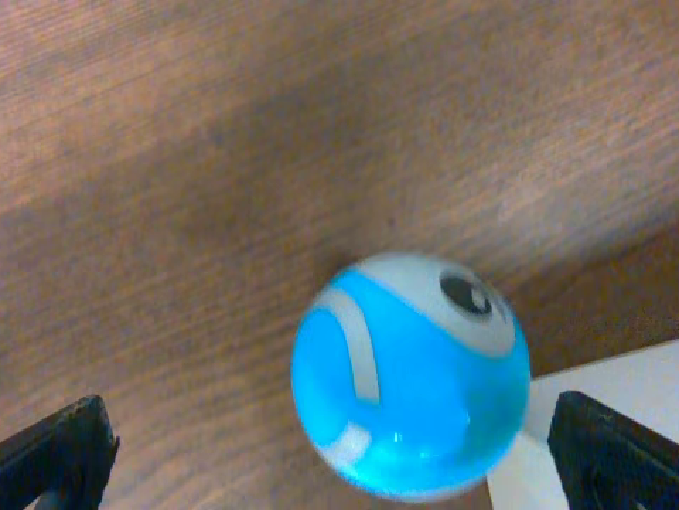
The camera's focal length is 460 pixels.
<question>How far to the left or right of where the gripper is pointing is the blue toy at (412, 361)?</question>
<answer>right: 1.6 cm</answer>
